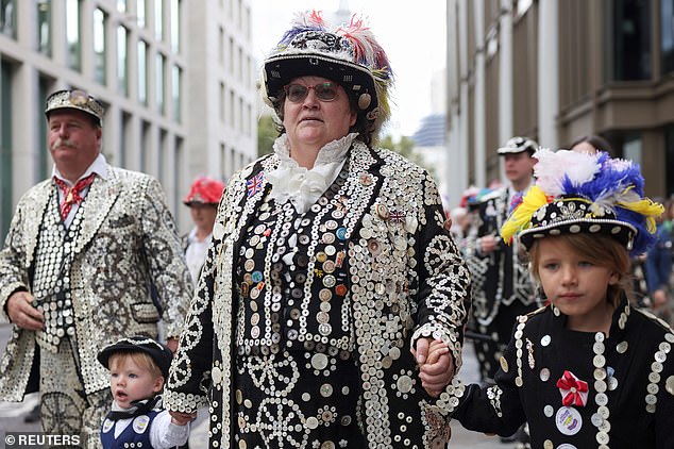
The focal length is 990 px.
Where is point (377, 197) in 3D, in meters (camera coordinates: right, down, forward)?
(0.14, -0.10, 3.47)

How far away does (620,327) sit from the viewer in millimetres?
3184

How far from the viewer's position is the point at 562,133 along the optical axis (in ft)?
68.2

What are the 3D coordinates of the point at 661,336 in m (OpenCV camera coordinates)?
(1.03, 0.36, 3.15)

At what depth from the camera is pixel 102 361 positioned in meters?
4.58

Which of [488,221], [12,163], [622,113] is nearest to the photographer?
[488,221]

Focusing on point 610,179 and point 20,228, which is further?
point 20,228

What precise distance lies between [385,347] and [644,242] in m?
0.94

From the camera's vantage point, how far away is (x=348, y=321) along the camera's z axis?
10.8 feet

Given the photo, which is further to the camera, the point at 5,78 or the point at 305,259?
the point at 5,78

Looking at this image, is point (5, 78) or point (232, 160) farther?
point (232, 160)

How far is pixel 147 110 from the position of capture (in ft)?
115

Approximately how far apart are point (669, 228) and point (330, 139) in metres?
11.5

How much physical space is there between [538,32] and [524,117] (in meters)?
3.70

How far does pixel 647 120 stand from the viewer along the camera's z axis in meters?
17.2

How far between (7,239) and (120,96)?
27290 mm

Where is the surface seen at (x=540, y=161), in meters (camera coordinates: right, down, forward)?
(0.71, -0.22, 3.43)

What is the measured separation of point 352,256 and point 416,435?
2.10ft

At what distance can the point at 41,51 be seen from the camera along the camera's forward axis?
24.8 metres

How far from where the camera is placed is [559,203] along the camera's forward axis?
10.7ft

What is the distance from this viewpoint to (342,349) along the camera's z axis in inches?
130

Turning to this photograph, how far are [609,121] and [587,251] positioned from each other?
14908 mm

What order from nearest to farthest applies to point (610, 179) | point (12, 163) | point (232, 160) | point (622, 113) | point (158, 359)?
1. point (610, 179)
2. point (158, 359)
3. point (622, 113)
4. point (12, 163)
5. point (232, 160)
